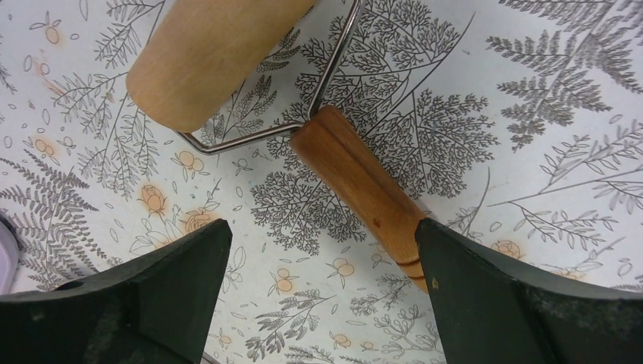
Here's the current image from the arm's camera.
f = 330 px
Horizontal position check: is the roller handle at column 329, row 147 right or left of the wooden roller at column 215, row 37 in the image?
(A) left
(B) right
(B) right
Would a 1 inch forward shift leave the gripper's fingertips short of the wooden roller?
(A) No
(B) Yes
(B) Yes
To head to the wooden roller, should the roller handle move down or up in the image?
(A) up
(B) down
(A) up
